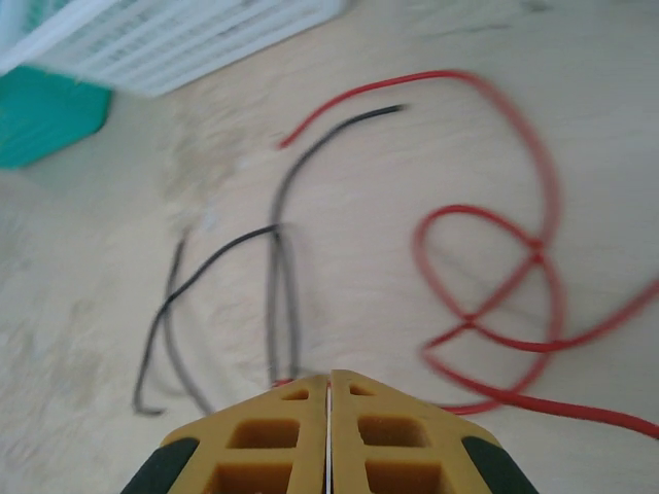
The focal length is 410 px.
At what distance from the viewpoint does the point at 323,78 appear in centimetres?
24.7

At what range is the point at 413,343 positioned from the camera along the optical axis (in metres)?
0.178

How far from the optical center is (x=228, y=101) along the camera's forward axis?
0.293 m

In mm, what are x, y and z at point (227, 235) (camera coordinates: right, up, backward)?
(-64, 6, -258)

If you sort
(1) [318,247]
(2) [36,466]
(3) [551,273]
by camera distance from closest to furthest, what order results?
(3) [551,273] → (1) [318,247] → (2) [36,466]

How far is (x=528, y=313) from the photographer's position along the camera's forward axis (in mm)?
157

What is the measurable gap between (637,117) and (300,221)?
0.158 metres

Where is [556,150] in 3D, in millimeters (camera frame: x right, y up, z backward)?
(95, 39, -166)

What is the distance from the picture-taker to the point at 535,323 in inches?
6.10

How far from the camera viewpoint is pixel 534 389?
150 millimetres

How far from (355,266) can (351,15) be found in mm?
157

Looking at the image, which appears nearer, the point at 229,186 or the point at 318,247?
the point at 318,247

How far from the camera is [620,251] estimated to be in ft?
0.480

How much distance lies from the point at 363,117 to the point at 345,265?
0.270 ft

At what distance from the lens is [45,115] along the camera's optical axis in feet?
1.124

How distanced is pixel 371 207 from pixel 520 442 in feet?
0.392

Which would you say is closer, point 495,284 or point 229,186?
point 495,284

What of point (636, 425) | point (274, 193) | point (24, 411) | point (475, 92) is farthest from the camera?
point (24, 411)

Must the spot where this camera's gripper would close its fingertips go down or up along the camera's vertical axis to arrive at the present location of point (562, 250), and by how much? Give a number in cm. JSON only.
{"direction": "up", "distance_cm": 3.2}

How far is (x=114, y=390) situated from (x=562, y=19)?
0.339 meters

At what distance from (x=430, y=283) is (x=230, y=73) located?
22.1 centimetres

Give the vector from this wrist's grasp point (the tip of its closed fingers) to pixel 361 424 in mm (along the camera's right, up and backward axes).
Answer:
(5, 3, 24)

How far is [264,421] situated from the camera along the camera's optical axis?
0.072m

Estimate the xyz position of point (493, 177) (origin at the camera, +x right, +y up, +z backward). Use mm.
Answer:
(73, 29, -177)

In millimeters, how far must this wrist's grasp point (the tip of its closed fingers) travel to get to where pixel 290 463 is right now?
36

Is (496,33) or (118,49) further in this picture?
(118,49)

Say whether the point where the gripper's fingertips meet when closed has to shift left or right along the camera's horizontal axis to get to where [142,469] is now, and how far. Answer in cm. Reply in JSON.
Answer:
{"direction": "left", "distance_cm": 2.7}
